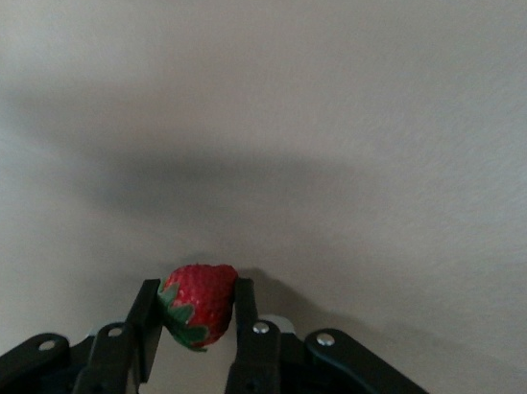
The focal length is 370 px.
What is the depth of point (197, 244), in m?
0.183
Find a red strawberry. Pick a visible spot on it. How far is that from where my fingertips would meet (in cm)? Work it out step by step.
Where the fingertips would meet: at (197, 300), depth ≈ 16.4 cm
Red strawberry: at (197, 293), depth ≈ 13.9 cm
Ahead = object depth - fingertip depth = 13.9 - 16.4 = -2.5 cm
Right of the fingertips ≈ 0.1 cm
Down from the fingertips ≈ -1.1 cm
Straight-line distance = √(ahead² + right² + down²) = √((-2.5)² + 0.1² + (-1.1)²) = 2.7 cm
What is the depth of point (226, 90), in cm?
18.1
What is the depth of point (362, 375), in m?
0.093
